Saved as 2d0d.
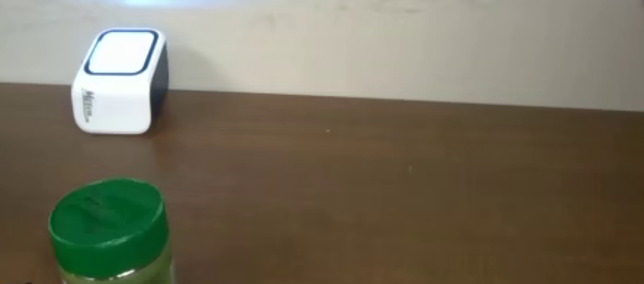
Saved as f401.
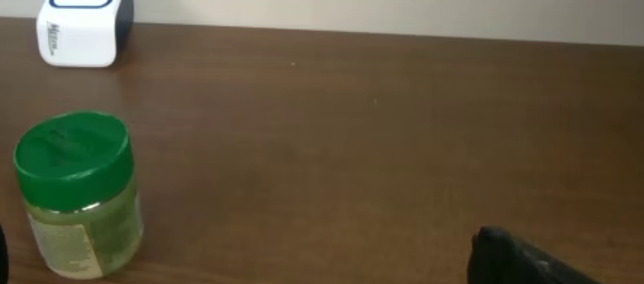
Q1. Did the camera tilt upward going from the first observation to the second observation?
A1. no

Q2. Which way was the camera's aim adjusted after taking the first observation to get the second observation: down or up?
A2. down

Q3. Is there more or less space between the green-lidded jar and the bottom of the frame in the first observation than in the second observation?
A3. less

